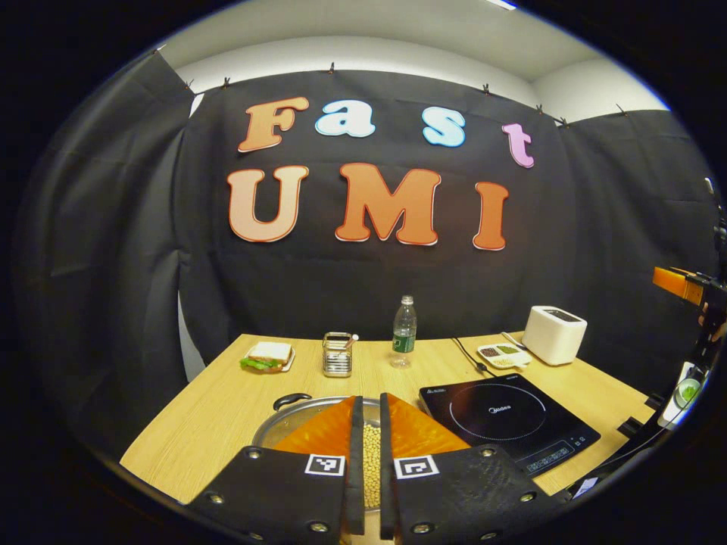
[request] Distance between the sandwich plate at (267, 356) and the black loop handle at (291, 399) please
Answer in inches.
[reply] 9.5
[request] For this image, determine the depth of point (507, 231). Answer in inches.
[reply] 35.6
[request] Taking 50 in as the threshold, is the white toaster at (554, 334) beyond it from the camera? Yes or no?
[reply] No
[request] How much distance lies between the divided dish at (503, 353) and the wooden table at (218, 409), point to point (inches)?
[reply] 32.5
[request] Tell me the distance between the camera and the black loop handle at (291, 399). Answer in inches.
[reply] 14.7
[request] How long would a straight line from point (229, 266) to the white toaster at (554, 334) be (inches)?
[reply] 47.5
